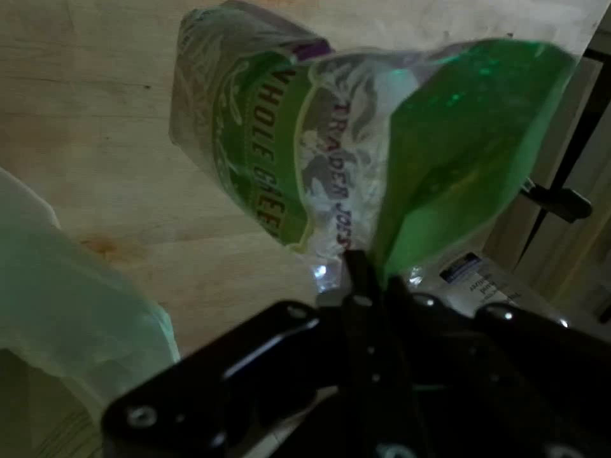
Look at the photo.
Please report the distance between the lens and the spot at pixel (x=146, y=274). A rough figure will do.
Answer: approx. 42 cm
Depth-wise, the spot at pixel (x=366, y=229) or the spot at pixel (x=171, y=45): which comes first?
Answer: the spot at pixel (x=366, y=229)
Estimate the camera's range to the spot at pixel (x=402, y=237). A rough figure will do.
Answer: approx. 14 cm
